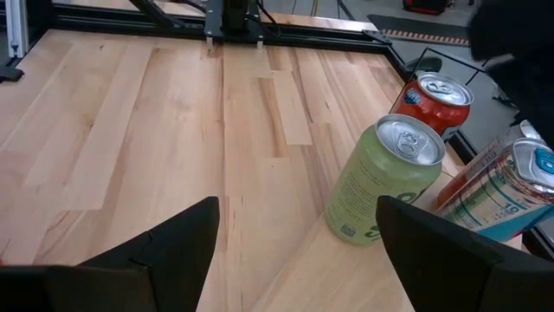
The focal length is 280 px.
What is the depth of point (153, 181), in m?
0.35
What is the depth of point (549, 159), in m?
0.20
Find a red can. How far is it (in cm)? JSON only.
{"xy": [430, 102], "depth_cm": 26.3}
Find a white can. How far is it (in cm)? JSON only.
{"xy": [511, 195], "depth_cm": 19.8}
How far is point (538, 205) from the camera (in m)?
0.19
